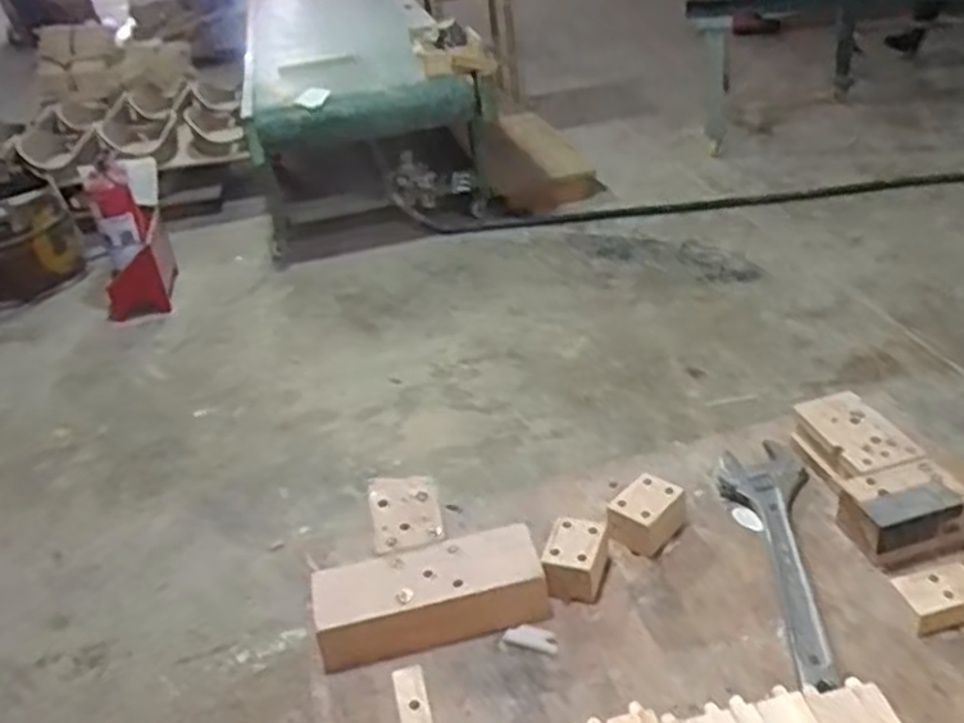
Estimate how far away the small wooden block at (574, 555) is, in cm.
92.8
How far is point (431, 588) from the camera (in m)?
0.873
